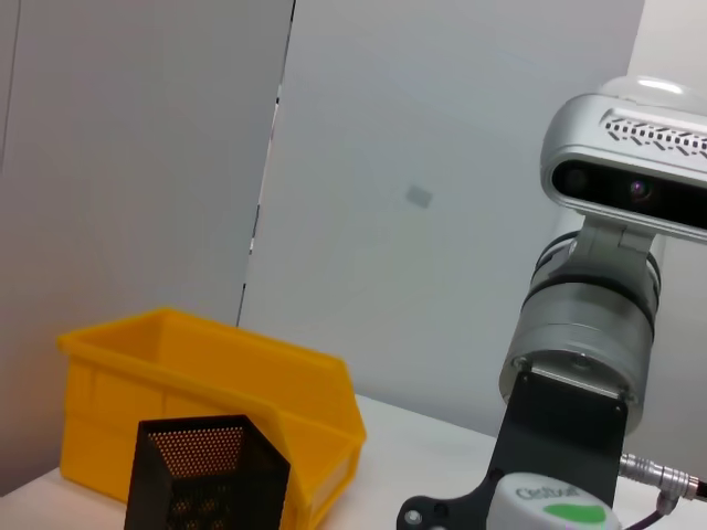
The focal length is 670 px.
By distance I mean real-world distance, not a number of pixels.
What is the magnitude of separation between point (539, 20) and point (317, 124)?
0.281m

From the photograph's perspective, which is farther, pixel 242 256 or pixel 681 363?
pixel 681 363

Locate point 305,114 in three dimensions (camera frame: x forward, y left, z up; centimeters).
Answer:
(82.9, 4.9, 18.9)

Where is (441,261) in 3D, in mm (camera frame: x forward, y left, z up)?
(825, -118, 8)

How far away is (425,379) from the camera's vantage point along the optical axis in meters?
0.850

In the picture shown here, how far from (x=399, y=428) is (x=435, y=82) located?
40.7cm

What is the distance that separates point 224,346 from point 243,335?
0.066ft

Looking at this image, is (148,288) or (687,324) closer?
(148,288)

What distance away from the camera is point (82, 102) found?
52.9 centimetres

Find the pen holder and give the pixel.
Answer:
(204, 474)

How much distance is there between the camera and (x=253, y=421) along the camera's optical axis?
452mm

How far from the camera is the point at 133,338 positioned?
574 mm

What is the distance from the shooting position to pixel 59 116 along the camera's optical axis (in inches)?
20.12

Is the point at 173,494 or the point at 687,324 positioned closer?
the point at 173,494

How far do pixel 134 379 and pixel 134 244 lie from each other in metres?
0.185

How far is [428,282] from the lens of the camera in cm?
83.2

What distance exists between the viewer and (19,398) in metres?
0.544

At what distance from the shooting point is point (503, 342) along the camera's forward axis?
2.707ft
